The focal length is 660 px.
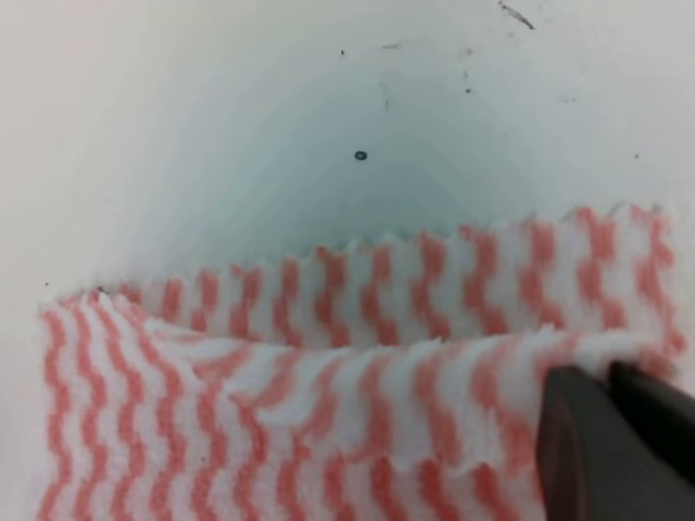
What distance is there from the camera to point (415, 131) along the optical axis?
7.83 inches

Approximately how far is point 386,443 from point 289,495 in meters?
0.030

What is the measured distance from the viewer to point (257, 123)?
218 mm

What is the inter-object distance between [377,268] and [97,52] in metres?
0.140

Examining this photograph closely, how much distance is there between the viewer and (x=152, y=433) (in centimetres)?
18.3

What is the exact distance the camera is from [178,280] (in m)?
0.214

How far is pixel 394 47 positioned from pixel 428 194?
0.050m

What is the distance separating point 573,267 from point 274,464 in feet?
0.302

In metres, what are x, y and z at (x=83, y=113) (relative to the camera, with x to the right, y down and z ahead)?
(-0.092, -0.061, 0.243)

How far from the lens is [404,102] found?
0.662 feet

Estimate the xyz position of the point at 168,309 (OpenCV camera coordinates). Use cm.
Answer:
(-5.4, 1.0, 21.3)

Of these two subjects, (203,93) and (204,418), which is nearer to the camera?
(204,418)

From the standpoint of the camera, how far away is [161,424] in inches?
7.20

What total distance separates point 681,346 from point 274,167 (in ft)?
0.416

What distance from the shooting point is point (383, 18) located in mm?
210

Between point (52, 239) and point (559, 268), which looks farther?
point (52, 239)

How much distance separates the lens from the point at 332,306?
0.628 ft

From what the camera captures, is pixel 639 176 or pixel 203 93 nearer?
pixel 639 176

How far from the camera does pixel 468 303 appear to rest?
0.179 meters

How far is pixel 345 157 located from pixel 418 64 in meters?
0.036

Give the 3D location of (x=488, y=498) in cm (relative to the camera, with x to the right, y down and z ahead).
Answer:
(3.4, 4.8, 14.7)
